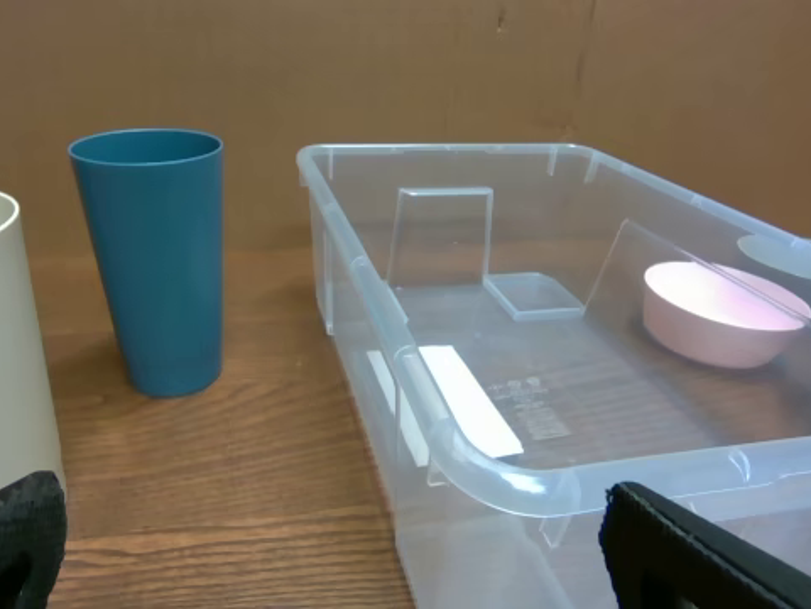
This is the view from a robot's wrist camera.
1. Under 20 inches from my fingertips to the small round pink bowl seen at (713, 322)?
yes
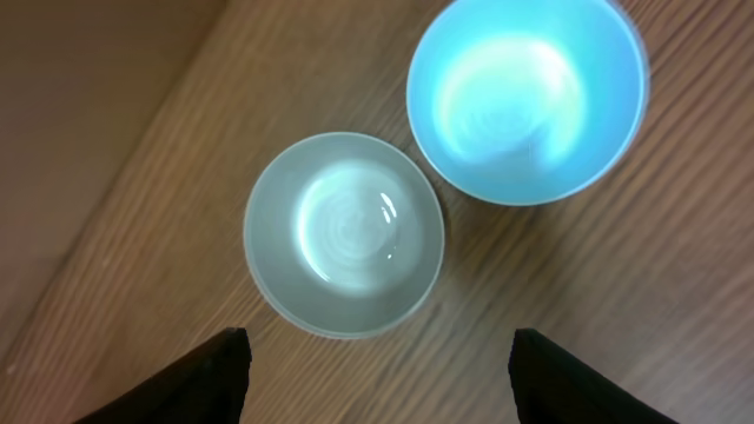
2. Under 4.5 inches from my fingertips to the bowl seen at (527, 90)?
no
